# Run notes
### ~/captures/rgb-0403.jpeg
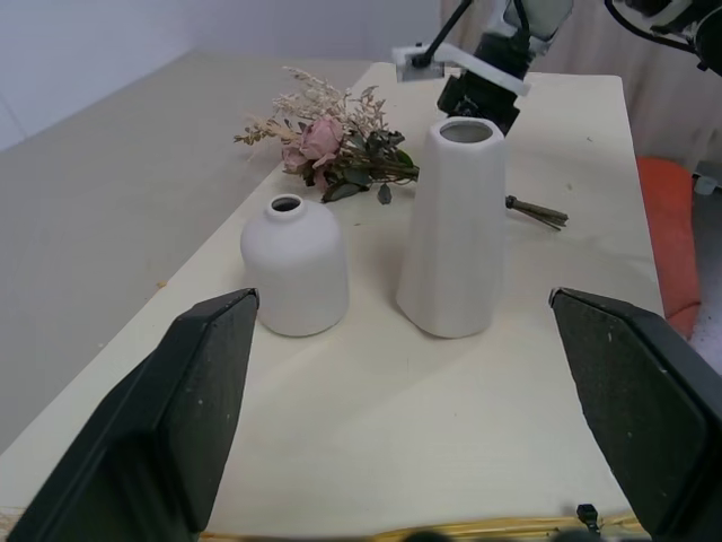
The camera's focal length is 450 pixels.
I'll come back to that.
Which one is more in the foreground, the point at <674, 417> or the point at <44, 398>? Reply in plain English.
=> Checking the point at <674, 417> against the point at <44, 398>, the one with less depth is the point at <674, 417>.
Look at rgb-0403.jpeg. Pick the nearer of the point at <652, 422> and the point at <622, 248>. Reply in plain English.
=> Checking the point at <652, 422> against the point at <622, 248>, the one with less depth is the point at <652, 422>.
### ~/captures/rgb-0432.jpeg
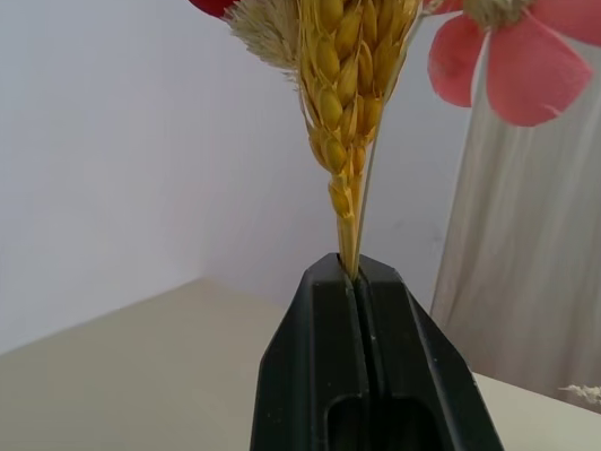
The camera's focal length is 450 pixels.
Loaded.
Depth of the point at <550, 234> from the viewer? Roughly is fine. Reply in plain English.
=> The estimated depth of the point at <550, 234> from the camera is 1.04 metres.
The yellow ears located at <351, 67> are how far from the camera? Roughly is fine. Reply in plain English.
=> The distance between the camera and the yellow ears located at <351, 67> comes out to 0.09 metres.
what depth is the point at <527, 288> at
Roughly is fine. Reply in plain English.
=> The depth of the point at <527, 288> is 1.10 metres.
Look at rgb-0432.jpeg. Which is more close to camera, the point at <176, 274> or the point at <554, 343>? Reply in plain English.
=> Out of the point at <176, 274> and the point at <554, 343>, closest to the camera is the point at <176, 274>.
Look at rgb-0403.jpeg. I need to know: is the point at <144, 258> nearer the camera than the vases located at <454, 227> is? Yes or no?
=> No
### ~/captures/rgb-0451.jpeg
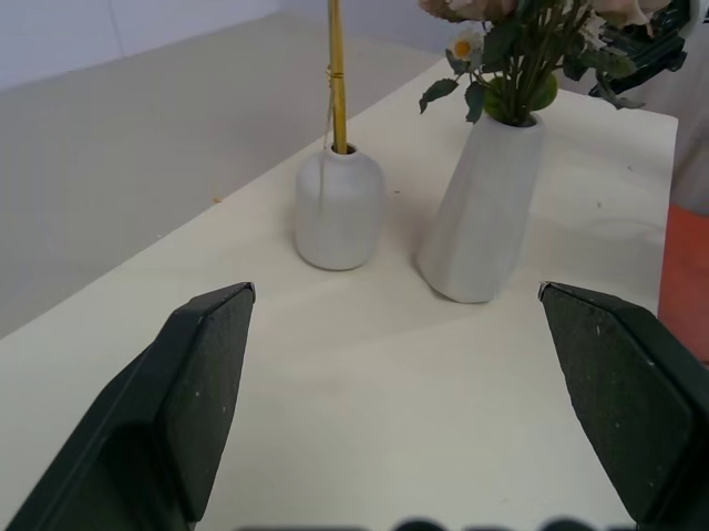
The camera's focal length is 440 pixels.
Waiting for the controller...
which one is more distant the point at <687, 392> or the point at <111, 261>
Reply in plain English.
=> Of the pair the point at <687, 392> and the point at <111, 261>, the one farther out is the point at <111, 261>.
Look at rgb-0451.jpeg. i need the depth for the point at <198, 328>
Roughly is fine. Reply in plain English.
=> From the look of it, the point at <198, 328> is 0.07 metres from the camera.
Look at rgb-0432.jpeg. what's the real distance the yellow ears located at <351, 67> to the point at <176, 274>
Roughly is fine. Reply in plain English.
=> The estimated distance from the point at <176, 274> to the yellow ears located at <351, 67> is 0.71 metres.
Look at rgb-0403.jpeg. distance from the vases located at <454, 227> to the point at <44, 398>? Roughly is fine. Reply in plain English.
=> The Euclidean distance from the vases located at <454, 227> to the point at <44, 398> measures 0.29 metres.
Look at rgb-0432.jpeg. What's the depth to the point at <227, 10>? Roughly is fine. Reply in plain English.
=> Relative to the camera, the point at <227, 10> sits at a depth of 0.11 metres.
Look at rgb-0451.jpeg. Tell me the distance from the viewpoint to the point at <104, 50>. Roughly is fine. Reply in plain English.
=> The point at <104, 50> is at a depth of 0.63 metres.
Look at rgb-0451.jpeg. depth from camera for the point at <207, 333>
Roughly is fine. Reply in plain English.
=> Relative to the camera, the point at <207, 333> sits at a depth of 0.07 metres.
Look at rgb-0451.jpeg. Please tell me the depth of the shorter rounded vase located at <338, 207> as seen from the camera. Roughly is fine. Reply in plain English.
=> The picture puts the shorter rounded vase located at <338, 207> at a depth of 0.32 metres.
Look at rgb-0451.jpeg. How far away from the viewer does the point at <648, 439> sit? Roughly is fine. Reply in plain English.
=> From where the picture was taken, the point at <648, 439> is about 0.07 metres away.
